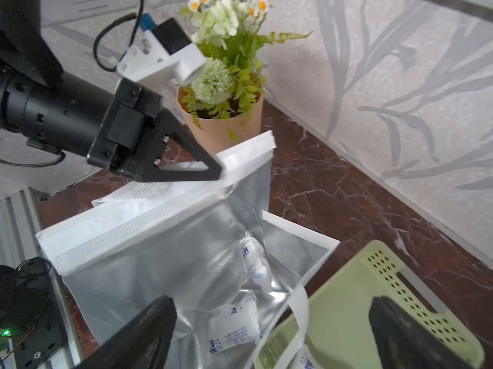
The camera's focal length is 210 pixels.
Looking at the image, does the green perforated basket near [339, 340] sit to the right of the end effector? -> yes
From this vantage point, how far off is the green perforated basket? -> Depth: 385 millimeters.
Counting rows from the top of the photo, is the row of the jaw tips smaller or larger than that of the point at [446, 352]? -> The row number is smaller for the jaw tips.
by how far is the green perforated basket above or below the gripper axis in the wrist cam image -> 324 millimeters down in the tool frame.
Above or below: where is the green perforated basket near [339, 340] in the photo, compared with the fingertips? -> The green perforated basket near [339, 340] appears below the fingertips in the photo.
